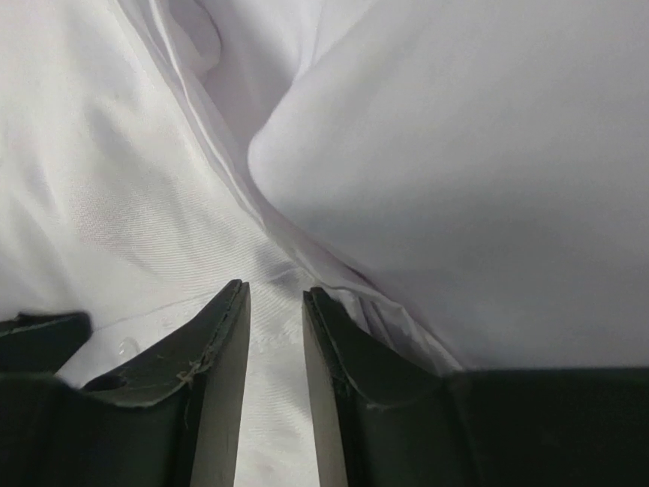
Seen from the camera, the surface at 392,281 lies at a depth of 124 mm.
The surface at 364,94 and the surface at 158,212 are 98 mm apart.
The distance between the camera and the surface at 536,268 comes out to 98 mm.
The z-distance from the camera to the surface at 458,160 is 96 mm.
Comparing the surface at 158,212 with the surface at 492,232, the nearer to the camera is the surface at 492,232.
